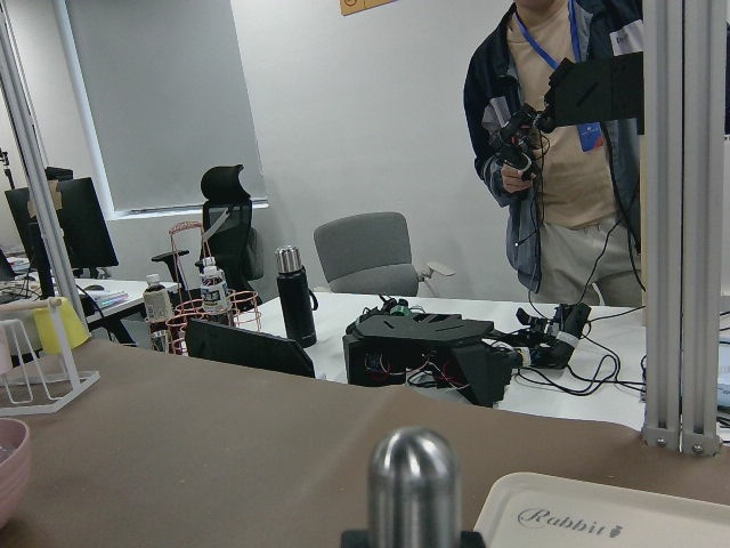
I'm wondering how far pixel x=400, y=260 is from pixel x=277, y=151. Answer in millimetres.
1186 millimetres

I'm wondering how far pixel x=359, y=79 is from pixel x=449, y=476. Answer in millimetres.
2788 millimetres

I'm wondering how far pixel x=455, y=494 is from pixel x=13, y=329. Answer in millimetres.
965 millimetres

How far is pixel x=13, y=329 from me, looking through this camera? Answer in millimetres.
873 millimetres

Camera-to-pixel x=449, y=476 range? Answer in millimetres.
125 millimetres

